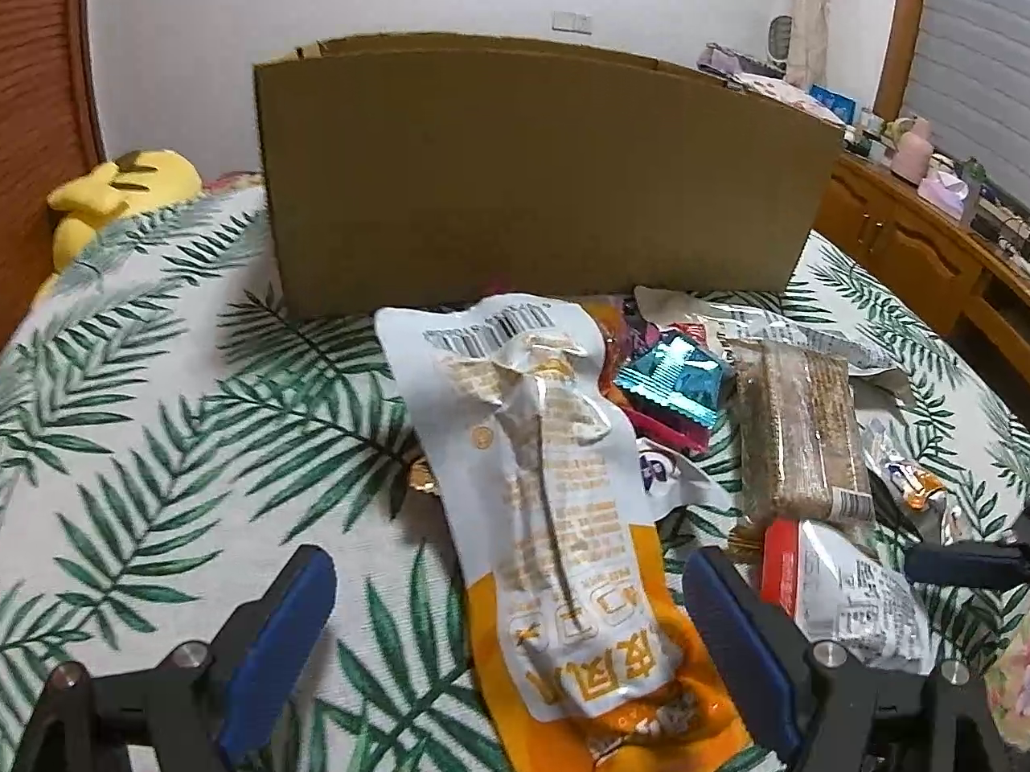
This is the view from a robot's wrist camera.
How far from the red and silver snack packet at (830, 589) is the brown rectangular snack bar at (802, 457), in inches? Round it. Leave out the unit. 2
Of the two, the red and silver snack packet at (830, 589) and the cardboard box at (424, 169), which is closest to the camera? red and silver snack packet
